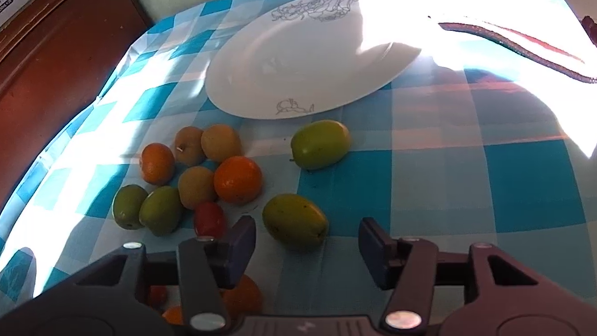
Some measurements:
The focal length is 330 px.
Input: I'm trying to figure out the layout here. Is the yellow-green fruit located at (161, 211) on the left or the right of the white plate located at (305, 58) in the photo?
Output: Left.
Input: In the frame, which way do you look from the white plate located at (305, 58) to find the yellow-green fruit located at (161, 211): down or up?
Output: Down.
Input: Would carrying the green fruit located at (323, 142) to the white plate located at (305, 58) move it farther from the camera or closer to the camera?
Output: Farther.
Input: Is the yellow-green fruit located at (161, 211) to the right of the green fruit located at (323, 142) or to the left of it, in the image?
Output: Left.
